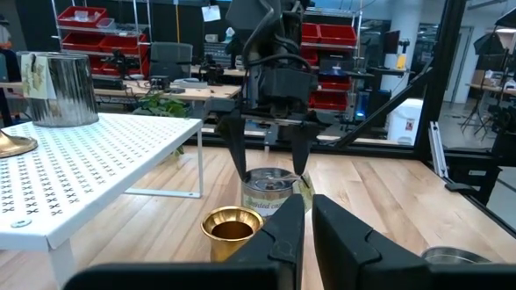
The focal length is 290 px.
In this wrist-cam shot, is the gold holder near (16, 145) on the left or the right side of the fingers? left
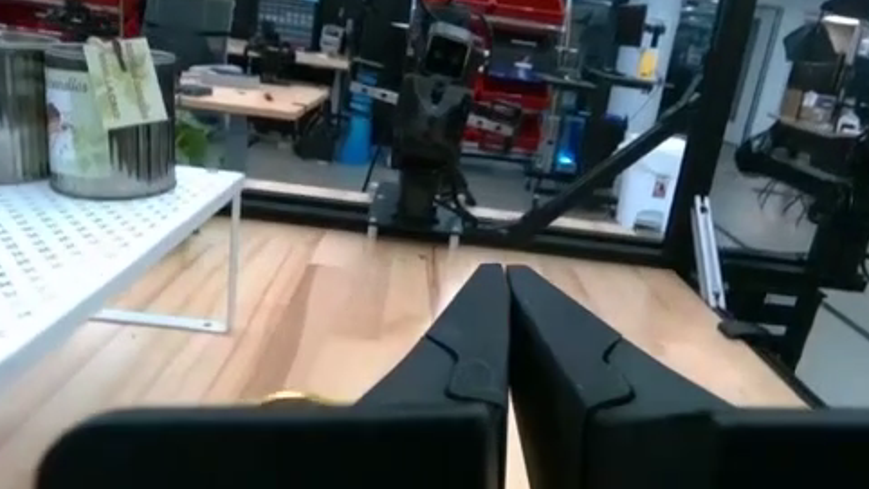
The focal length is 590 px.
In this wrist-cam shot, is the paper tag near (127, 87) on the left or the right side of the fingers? left
